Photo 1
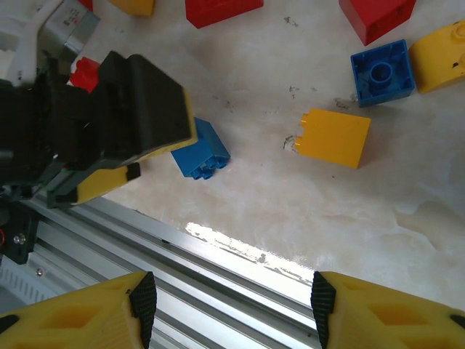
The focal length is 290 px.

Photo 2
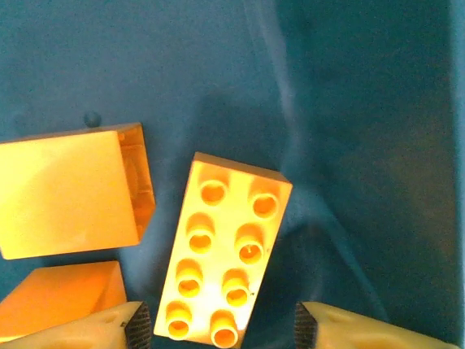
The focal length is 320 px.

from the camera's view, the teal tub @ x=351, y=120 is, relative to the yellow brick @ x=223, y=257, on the right.
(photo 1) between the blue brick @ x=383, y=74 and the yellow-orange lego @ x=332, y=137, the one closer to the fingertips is the yellow-orange lego.
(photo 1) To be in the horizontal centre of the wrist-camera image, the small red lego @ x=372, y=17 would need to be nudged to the left.
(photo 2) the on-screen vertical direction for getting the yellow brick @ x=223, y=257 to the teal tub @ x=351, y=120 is up
